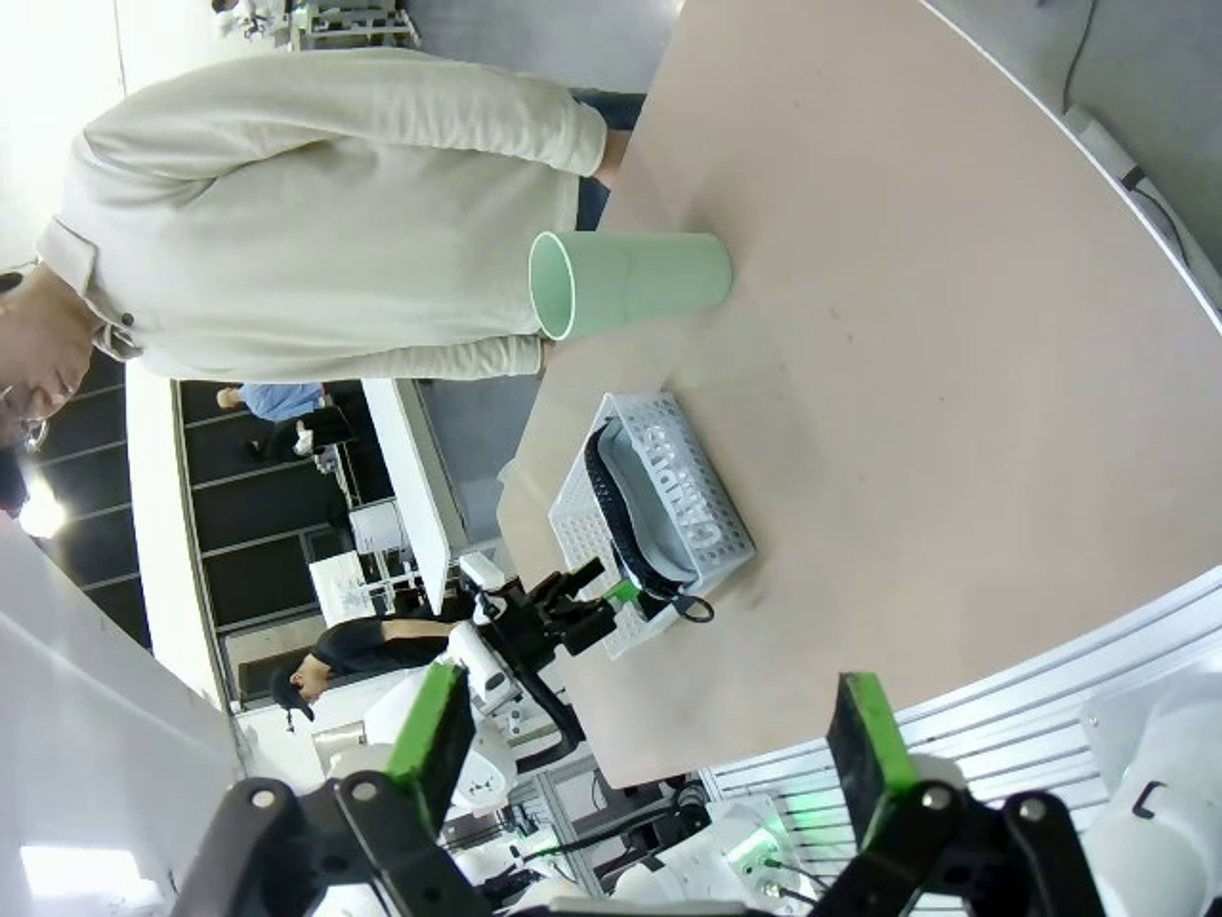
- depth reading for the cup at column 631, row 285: 0.487 m
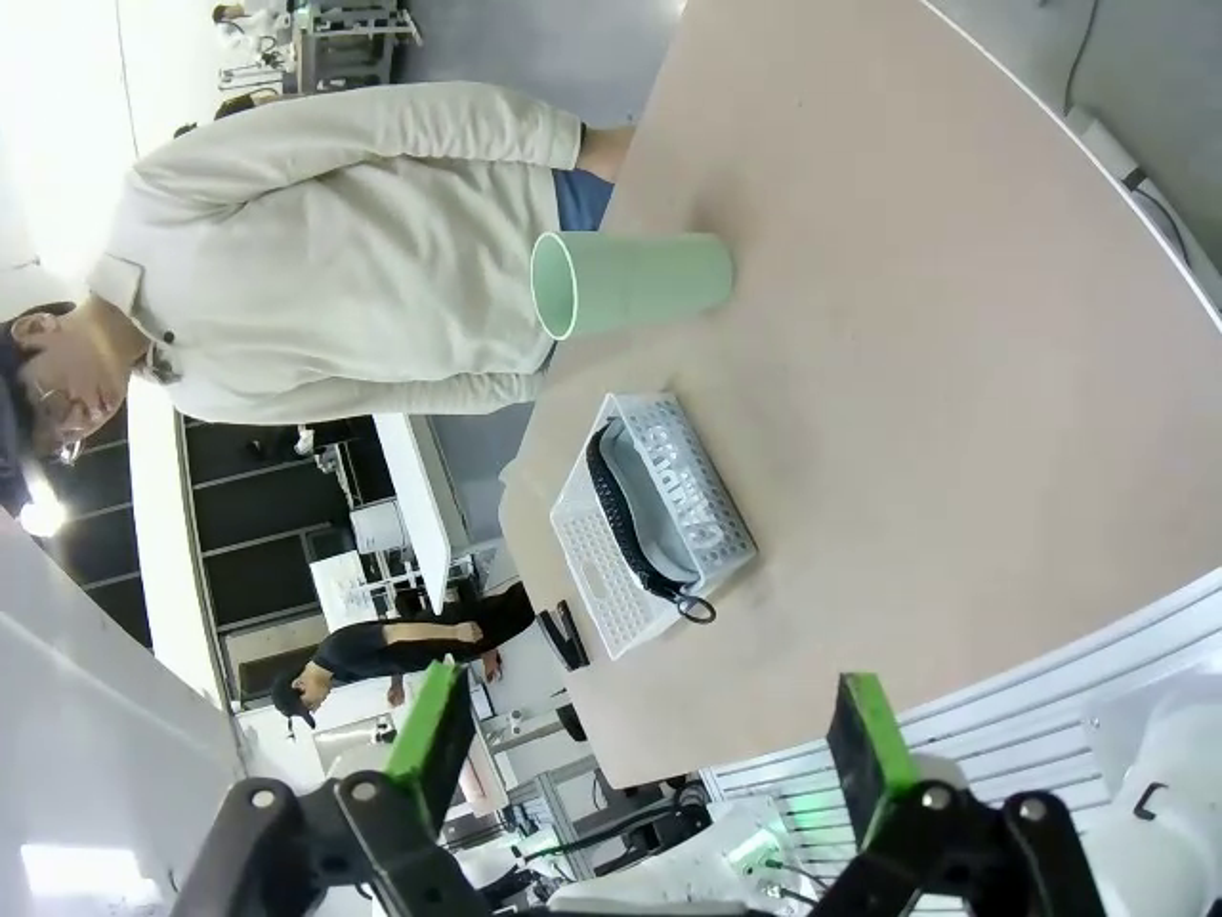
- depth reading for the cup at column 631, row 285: 0.486 m
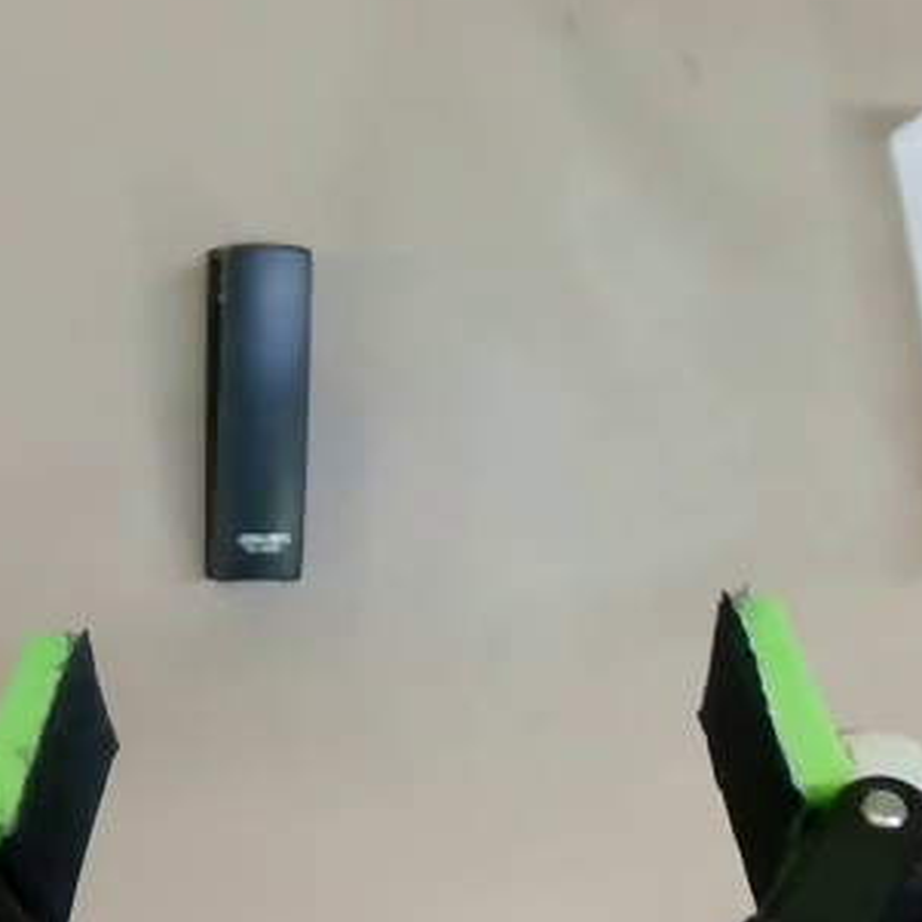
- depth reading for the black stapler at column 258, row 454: 0.353 m
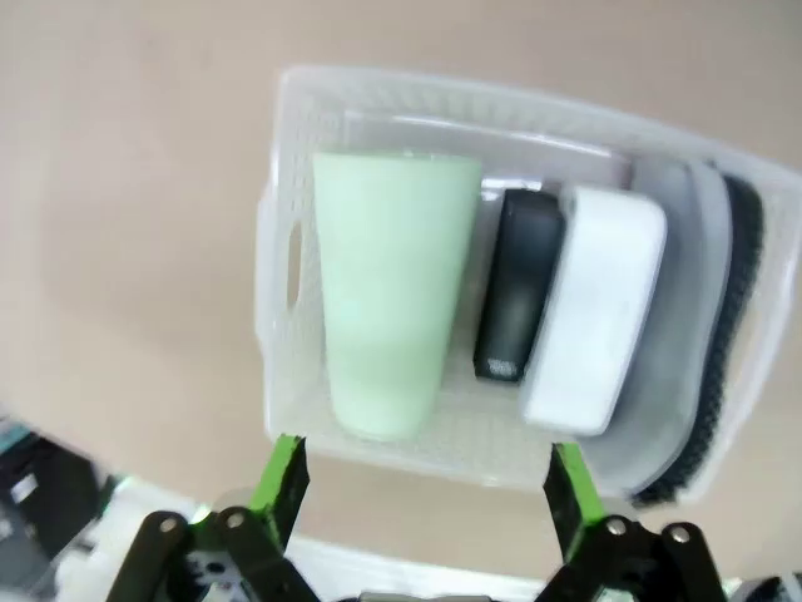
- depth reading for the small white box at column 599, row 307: 0.214 m
